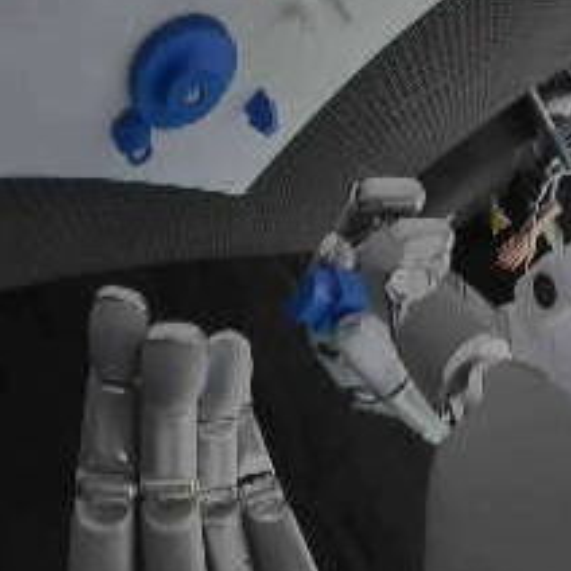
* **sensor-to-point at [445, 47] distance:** 324 millimeters.
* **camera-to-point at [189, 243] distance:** 396 millimeters.
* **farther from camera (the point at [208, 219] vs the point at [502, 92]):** The point at [502, 92].
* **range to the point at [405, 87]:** 363 millimeters.
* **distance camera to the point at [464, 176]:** 1326 millimeters.
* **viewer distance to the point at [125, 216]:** 283 millimeters.
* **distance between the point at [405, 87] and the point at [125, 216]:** 291 millimeters.
